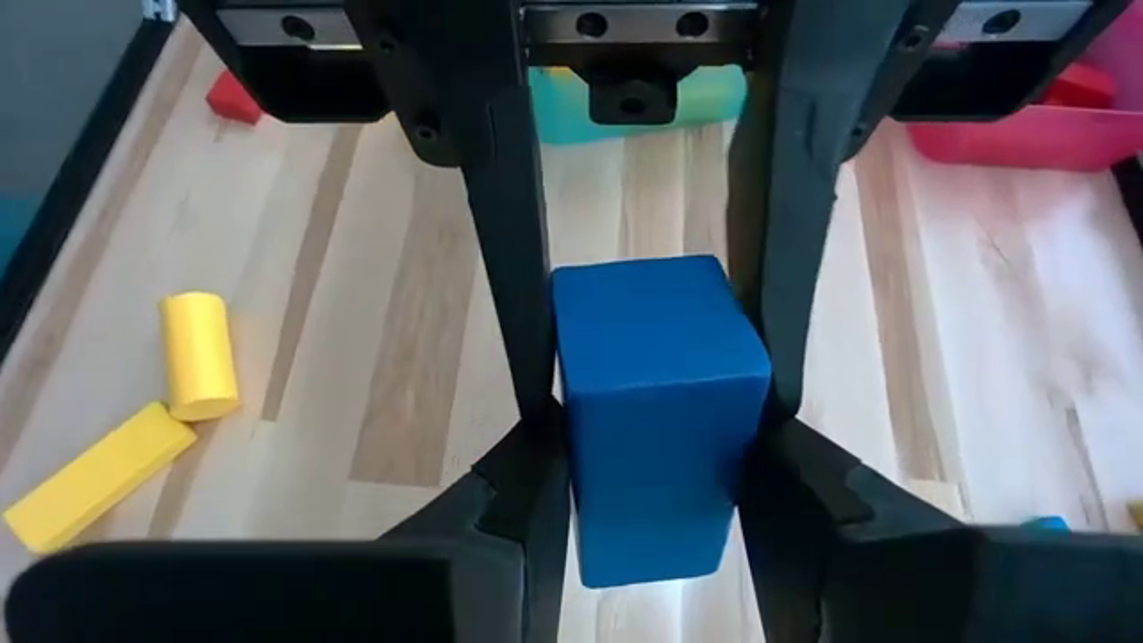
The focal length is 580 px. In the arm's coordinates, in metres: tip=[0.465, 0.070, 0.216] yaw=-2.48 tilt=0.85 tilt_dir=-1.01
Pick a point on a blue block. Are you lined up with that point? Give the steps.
Blue block: pixel (665, 359)
Going straight down, the gripper lands at: (633, 422)
Offset right in the image ~ -0.002 m
Offset up in the image ~ 0.000 m
Image right, in the arm's axes = (cos(yaw), sin(yaw)) = (cos(-2.48), sin(-2.48)) = (-0.789, -0.614)
Image up, in the arm's axes = (-sin(yaw), cos(yaw)) = (0.614, -0.789)
Move = offset right * image right + offset up * image up = -0.002 * (-0.789, -0.614) + 0.000 * (0.614, -0.789) = (0.002, 0.001) m
Goal = tip + move = (0.465, 0.070) + (0.002, 0.001) = (0.467, 0.071) m
Length of the move = sqrt(0.002**2 + 0.001**2) = 0.002 m
Lined up (within 0.02 m)? 0.002 < 0.02, so yes
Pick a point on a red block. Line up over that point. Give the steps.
Red block: pixel (233, 104)
Going straight down, the gripper lands at: (633, 422)
Offset right in the image ~ -0.211 m
Offset up in the image ~ 0.257 m
Image right, in the arm's axes = (cos(yaw), sin(yaw)) = (cos(-2.48), sin(-2.48)) = (-0.789, -0.614)
Image up, in the arm's axes = (-sin(yaw), cos(yaw)) = (0.614, -0.789)
Move = offset right * image right + offset up * image up = -0.211 * (-0.789, -0.614) + 0.257 * (0.614, -0.789) = (0.324, -0.073) m
Goal = tip + move = (0.465, 0.070) + (0.324, -0.073) = (0.789, -0.003) m
Length of the move = sqrt(0.324**2 + (-0.073)**2) = 0.332 m
Lined up to begin with (within 0.02 m)? 0.332 >= 0.02, so no
